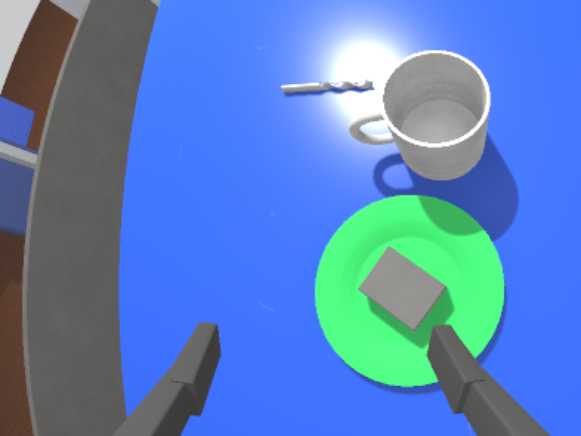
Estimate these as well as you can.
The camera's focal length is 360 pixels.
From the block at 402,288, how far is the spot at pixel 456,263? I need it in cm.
5.7 cm
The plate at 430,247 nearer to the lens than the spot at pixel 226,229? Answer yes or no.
Yes
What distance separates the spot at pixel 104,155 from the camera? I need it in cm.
56.7 cm
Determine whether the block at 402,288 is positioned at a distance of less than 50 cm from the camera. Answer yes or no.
Yes
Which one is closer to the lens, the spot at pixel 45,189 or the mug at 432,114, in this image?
The mug at 432,114
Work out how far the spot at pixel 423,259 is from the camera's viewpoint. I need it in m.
0.307 m
